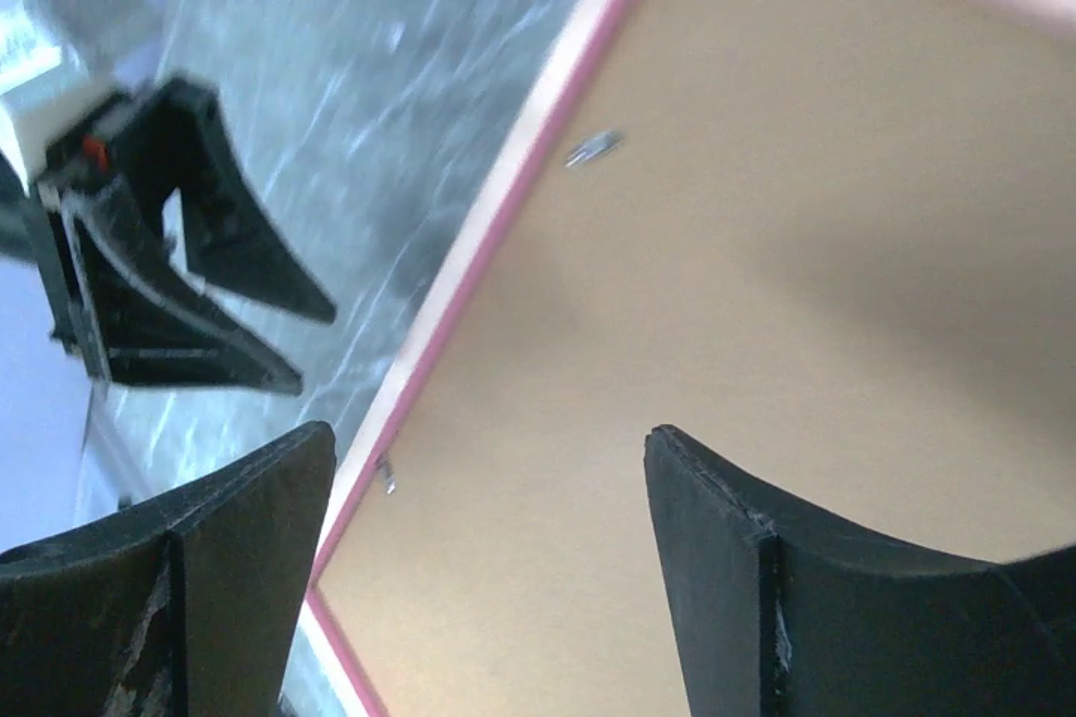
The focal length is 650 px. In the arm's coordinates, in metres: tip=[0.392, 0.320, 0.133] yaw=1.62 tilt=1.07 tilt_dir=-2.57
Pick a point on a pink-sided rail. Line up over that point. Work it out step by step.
Pink-sided rail: at (583, 36)
Going straight down, the gripper lands at: (721, 405)
Gap right in the image ≈ -0.051 m
Gap up in the image ≈ 0.147 m
Image right, in the arm's axes = (cos(yaw), sin(yaw)) = (cos(1.62), sin(1.62)) = (-0.049, 0.999)
Image up, in the arm's axes = (-sin(yaw), cos(yaw)) = (-0.999, -0.049)
Move = gap right · image right + gap up · image up = -0.051 · (-0.049, 0.999) + 0.147 · (-0.999, -0.049) = (-0.144, -0.058) m
Goal = tip + move = (0.392, 0.320) + (-0.144, -0.058) = (0.248, 0.262) m
Length of the move = √((-0.144)² + (-0.058)²) = 0.155 m
Lined up before the move (within 0.02 m)? 0.155 ≥ 0.02, so no
